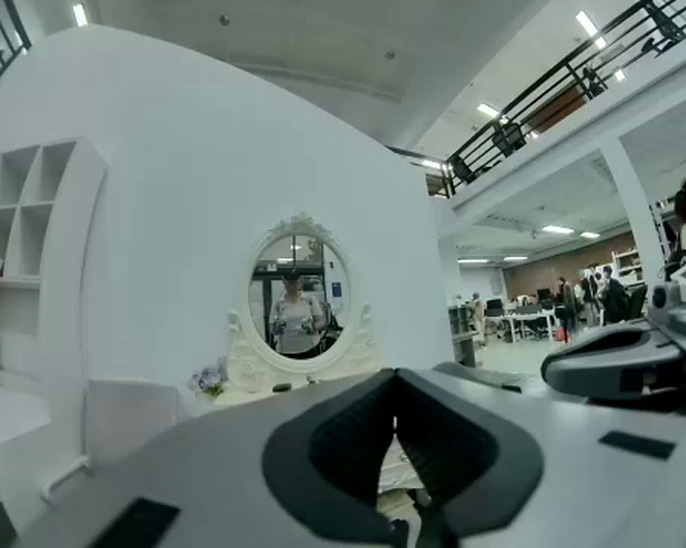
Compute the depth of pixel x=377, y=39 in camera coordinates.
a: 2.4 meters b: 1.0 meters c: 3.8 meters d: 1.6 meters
a
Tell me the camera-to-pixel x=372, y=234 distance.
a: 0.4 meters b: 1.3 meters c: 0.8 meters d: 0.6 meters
b
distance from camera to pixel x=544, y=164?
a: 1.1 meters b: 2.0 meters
b
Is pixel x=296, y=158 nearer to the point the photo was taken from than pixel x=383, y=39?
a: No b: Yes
b
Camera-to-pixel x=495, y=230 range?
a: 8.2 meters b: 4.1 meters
b
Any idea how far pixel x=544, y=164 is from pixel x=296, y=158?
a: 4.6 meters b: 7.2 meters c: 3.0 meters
c
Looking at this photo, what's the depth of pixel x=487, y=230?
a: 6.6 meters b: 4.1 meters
b
